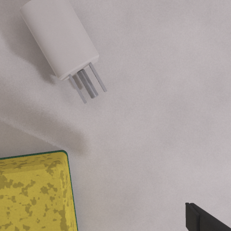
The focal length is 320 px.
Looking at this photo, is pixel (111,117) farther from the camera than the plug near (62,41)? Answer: yes
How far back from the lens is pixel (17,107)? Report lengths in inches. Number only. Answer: 7.5
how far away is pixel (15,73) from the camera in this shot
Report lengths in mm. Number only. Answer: 189
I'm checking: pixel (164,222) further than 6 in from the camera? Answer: yes
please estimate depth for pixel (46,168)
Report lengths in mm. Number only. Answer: 155
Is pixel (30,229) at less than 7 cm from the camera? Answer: no
